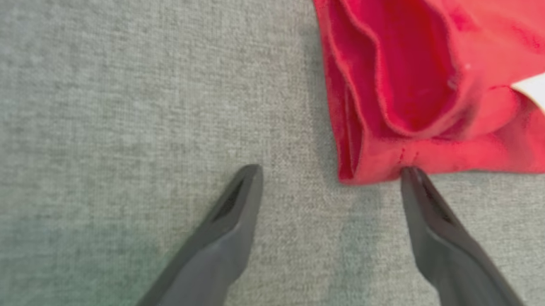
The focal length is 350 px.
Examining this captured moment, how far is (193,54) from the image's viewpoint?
10.1cm

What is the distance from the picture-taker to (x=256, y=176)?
0.095m

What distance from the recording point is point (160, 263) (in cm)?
9.0

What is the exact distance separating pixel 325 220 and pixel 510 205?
0.086 m

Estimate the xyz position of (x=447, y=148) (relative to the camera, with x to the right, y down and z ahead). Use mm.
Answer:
(59, -2, 110)

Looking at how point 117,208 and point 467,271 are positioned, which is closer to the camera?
point 467,271

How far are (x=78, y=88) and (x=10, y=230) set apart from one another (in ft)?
0.119

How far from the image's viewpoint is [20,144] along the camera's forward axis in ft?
0.281

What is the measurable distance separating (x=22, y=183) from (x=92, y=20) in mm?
44

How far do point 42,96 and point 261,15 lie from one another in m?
0.063

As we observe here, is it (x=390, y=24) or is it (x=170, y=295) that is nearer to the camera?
(x=170, y=295)

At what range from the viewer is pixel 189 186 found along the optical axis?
95 mm

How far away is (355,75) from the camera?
0.092m

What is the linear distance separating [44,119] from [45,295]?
0.041 m

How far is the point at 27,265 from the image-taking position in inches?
3.25

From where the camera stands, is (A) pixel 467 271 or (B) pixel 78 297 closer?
(A) pixel 467 271

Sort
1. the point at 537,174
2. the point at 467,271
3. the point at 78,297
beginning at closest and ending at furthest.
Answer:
the point at 467,271, the point at 78,297, the point at 537,174

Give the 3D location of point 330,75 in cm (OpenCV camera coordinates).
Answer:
(1.9, -2.5, 11.1)

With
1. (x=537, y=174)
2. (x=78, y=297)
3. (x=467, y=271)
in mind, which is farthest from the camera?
(x=537, y=174)

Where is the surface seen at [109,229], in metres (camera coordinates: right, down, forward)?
(-0.039, 0.019, 0.088)

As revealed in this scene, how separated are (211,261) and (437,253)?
0.049 meters

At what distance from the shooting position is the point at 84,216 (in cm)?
8.7

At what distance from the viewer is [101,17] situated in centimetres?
9.6
